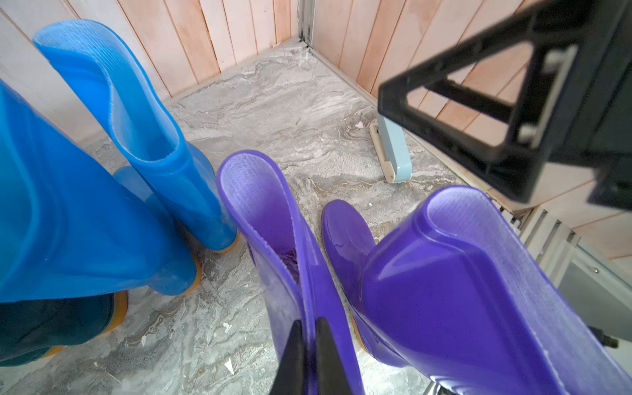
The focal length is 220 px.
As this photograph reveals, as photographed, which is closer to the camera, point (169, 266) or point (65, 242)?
point (65, 242)

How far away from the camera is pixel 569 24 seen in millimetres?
68

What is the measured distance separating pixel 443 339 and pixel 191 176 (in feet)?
0.750

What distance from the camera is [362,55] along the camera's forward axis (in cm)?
58.5

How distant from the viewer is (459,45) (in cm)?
9.1

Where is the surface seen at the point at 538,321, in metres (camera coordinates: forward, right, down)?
(0.124, 0.128, 0.063)

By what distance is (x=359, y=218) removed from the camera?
0.394 metres

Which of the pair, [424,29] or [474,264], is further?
[424,29]

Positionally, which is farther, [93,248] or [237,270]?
[237,270]

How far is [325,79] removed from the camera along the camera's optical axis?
571 millimetres

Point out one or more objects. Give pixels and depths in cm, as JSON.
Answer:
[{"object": "floor", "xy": [342, 102], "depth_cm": 54.6}]

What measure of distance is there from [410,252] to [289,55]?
59.6cm

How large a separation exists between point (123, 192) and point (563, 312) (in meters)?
0.351

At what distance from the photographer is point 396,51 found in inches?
20.56

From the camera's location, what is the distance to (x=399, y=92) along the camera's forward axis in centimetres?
11.5

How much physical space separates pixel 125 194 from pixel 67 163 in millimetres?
62

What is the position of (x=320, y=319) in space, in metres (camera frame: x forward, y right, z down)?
(0.088, 0.004, 0.044)

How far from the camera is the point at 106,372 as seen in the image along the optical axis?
0.305 metres
